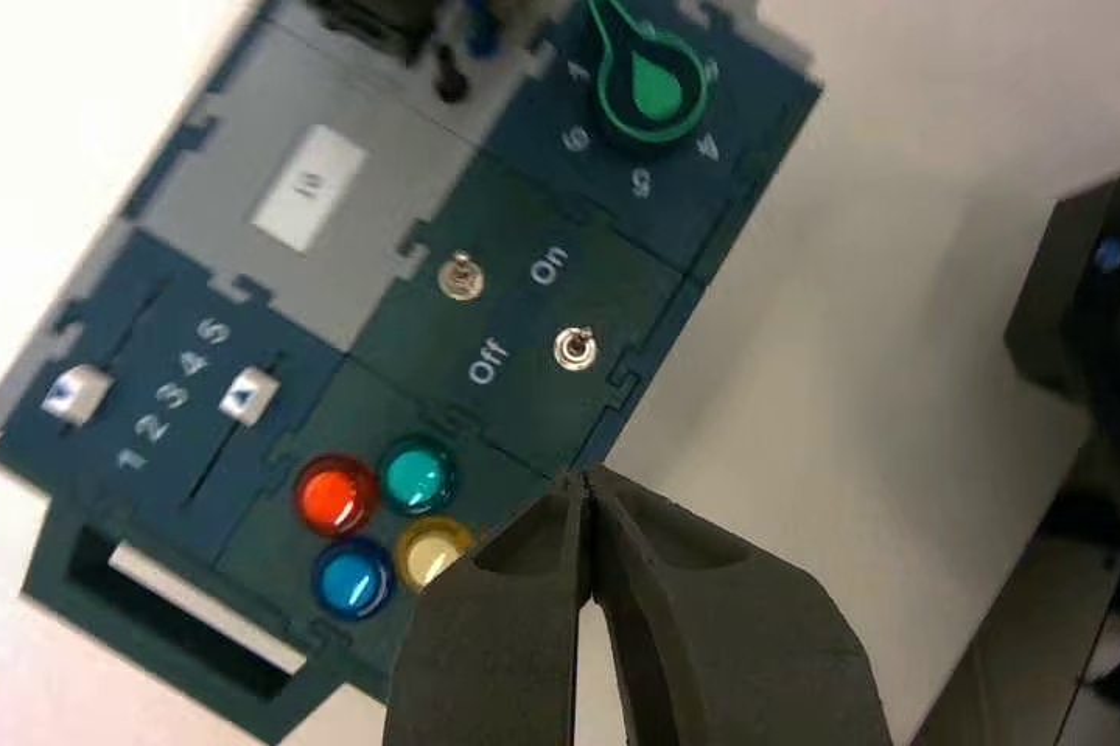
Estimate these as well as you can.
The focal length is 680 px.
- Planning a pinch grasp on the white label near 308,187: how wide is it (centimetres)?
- About 2.7 centimetres.
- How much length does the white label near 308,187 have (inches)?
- About 2.0 inches.
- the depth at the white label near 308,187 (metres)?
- About 0.273 metres.
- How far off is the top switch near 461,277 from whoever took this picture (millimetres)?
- About 272 millimetres.
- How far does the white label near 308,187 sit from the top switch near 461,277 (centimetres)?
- About 7.2 centimetres.
